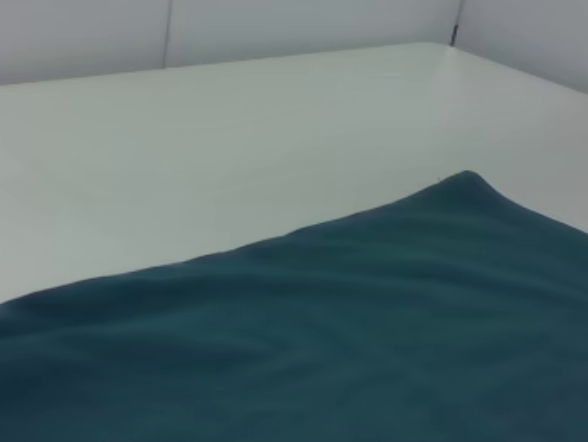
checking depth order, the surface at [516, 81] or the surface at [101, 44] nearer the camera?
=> the surface at [101, 44]
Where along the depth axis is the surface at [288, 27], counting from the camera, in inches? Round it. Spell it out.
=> forty inches
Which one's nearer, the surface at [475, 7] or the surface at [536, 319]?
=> the surface at [536, 319]
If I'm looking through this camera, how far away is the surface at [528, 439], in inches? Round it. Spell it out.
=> eighteen inches
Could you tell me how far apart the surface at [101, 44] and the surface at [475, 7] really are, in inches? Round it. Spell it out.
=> eighteen inches
